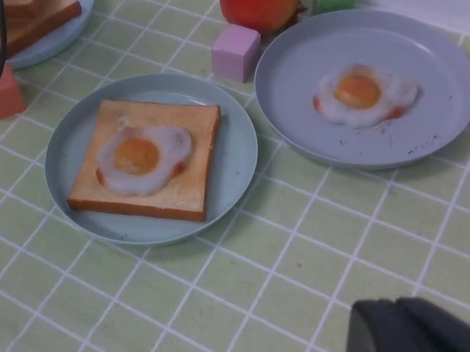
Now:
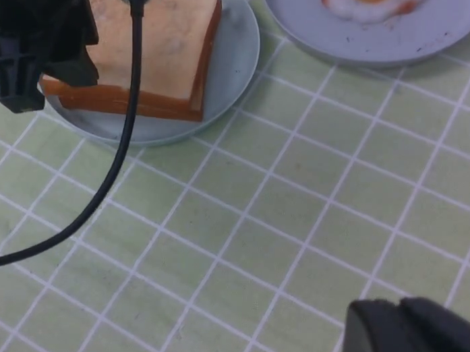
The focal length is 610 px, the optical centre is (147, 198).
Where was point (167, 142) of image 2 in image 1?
[172, 243]
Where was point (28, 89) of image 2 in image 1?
moved
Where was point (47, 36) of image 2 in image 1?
moved
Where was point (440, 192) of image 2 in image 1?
[440, 291]
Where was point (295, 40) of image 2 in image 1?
[291, 144]
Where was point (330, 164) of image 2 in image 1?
[331, 263]
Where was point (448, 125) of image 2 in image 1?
[442, 224]
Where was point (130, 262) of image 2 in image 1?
out of view
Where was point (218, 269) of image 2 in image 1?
out of view
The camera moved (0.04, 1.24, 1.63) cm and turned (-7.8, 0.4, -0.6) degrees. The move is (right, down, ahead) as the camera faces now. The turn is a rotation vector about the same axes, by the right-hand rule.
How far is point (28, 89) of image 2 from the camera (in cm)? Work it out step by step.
In image 1: it moved, so can't triangulate
Depth ≈ 35.0 cm
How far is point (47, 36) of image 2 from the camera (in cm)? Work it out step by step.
In image 1: it moved, so can't triangulate
Depth ≈ 35.7 cm
